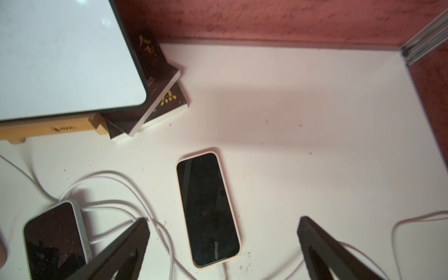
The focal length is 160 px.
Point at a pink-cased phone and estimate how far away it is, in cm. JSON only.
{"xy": [208, 209], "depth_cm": 25.1}
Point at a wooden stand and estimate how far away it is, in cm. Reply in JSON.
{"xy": [48, 128], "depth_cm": 24.1}
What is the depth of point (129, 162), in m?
0.280
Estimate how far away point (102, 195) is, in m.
0.263
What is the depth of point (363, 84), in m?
0.324
